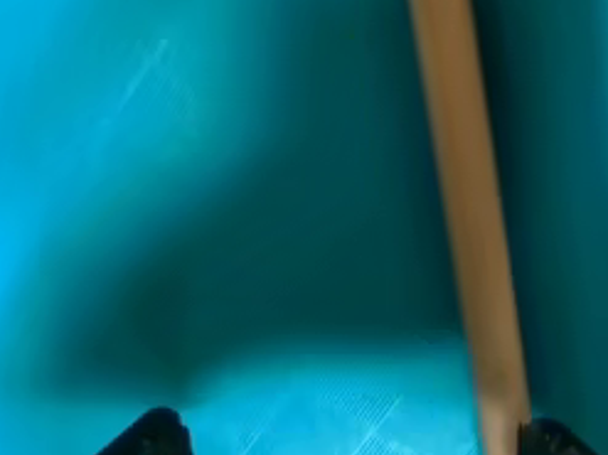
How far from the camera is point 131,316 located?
107mm

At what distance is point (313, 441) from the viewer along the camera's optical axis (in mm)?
111

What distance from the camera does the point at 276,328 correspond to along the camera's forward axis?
106mm

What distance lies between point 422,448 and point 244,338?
2.9 cm

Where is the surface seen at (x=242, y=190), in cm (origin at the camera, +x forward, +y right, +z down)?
(10.1, -0.8, -0.5)

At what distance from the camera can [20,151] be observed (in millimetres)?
102

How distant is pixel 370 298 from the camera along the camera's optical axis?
104 millimetres

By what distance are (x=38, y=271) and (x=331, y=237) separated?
38 millimetres

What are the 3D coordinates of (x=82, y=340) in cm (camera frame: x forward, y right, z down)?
(10.9, -2.9, 1.5)

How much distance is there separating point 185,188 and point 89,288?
0.019 meters

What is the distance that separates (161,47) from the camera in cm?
9.6

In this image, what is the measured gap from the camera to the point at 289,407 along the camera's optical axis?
0.360 ft

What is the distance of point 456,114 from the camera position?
0.305 feet

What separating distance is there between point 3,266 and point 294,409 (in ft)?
0.139

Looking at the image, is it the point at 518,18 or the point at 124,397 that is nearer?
the point at 518,18

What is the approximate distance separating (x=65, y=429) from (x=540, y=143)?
0.074 metres

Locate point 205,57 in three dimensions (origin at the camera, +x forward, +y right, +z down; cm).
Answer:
(9.6, -1.2, -2.1)

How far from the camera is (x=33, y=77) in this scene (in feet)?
0.324

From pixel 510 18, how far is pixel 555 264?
0.030 metres
